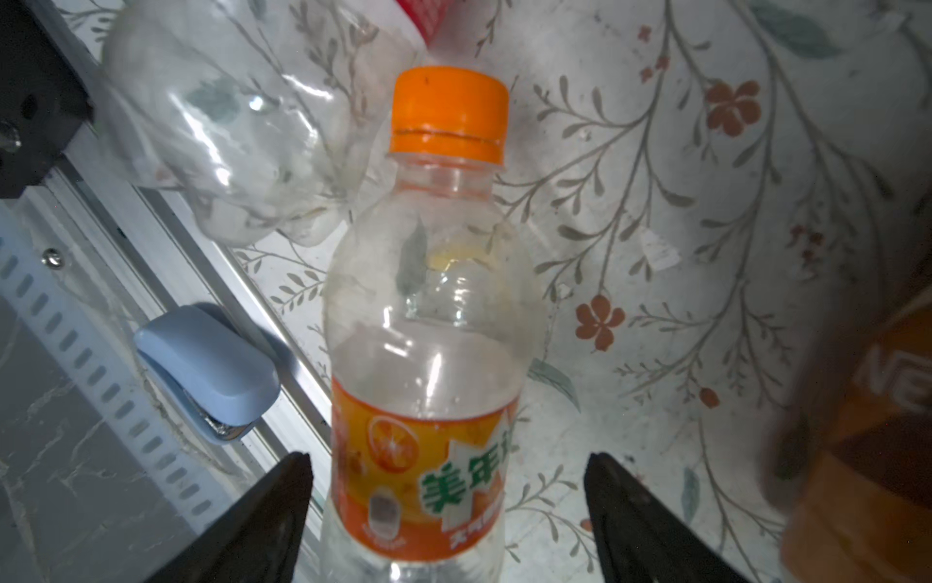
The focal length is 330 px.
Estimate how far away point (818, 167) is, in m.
0.10
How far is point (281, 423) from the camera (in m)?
0.16
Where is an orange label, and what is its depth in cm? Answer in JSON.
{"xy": [419, 472], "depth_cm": 8.3}
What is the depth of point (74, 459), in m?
0.19
